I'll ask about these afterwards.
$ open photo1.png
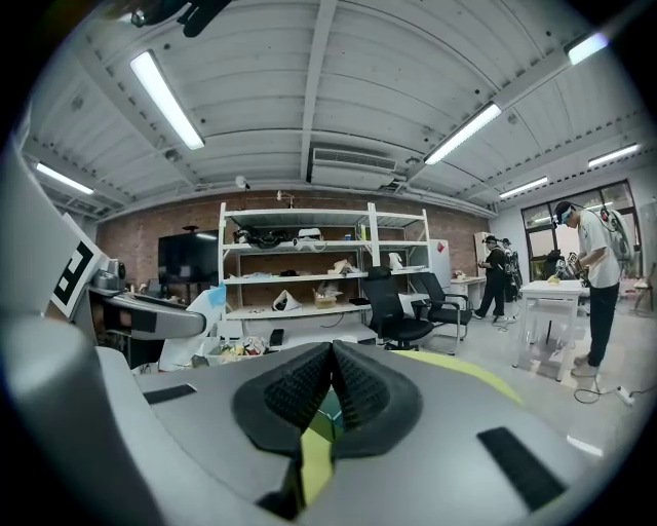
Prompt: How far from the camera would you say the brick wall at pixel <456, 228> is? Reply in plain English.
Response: Approximately 3.52 m.

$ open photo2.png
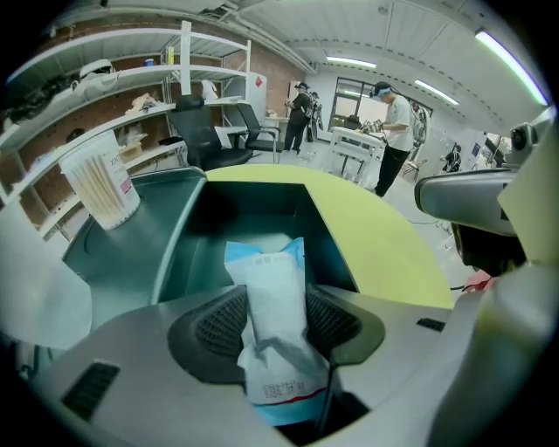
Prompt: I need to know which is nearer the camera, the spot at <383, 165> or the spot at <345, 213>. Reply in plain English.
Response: The spot at <345, 213> is closer to the camera.

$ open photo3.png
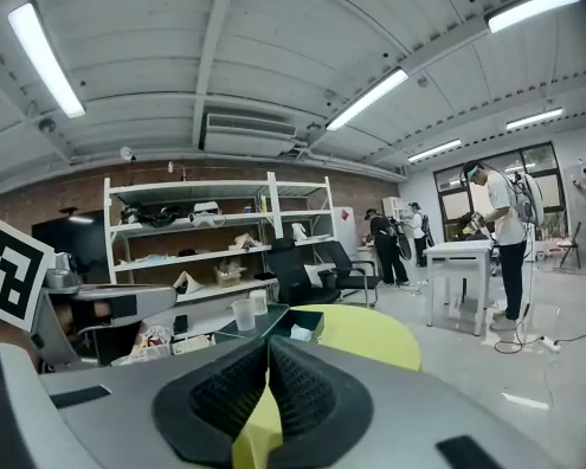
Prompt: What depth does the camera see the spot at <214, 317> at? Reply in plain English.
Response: Estimated at 2.17 m.

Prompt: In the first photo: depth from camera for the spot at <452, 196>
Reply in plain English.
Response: Roughly 3.57 m from the viewpoint.

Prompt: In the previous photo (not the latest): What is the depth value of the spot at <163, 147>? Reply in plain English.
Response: The camera is 1.10 m from the spot at <163, 147>.

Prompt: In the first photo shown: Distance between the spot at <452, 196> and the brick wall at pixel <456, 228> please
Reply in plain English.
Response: Just about 0.95 m.

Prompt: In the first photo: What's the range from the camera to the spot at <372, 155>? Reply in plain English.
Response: The depth is 2.06 m.

